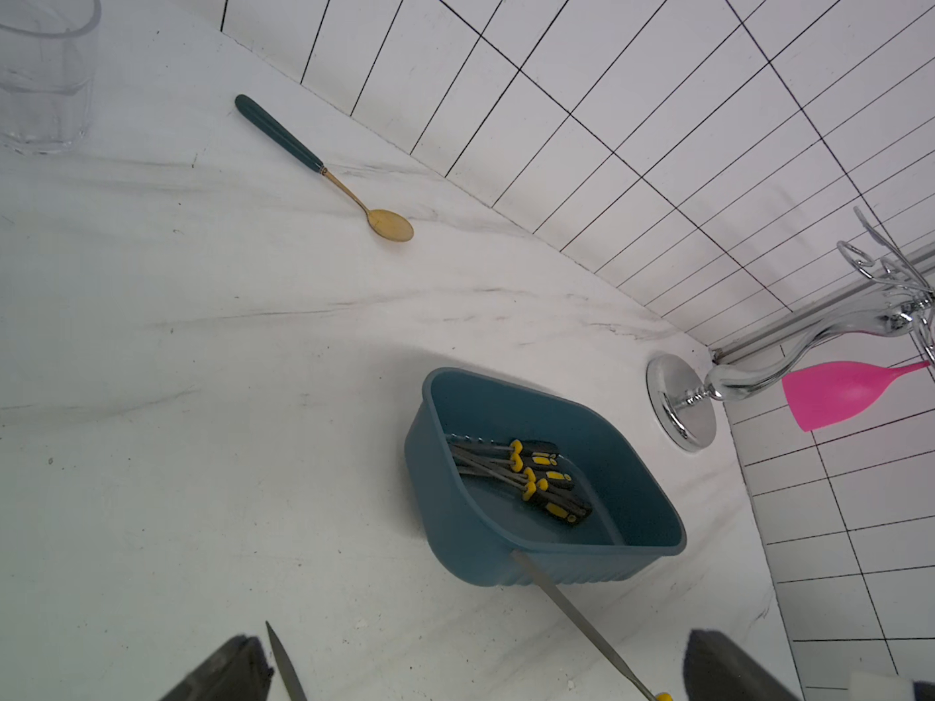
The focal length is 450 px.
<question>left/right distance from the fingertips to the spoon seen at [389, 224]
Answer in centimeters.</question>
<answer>left: 7.3 centimeters</answer>
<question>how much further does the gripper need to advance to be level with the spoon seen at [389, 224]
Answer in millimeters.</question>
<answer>423 millimeters</answer>
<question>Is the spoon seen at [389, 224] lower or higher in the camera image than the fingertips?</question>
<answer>higher</answer>
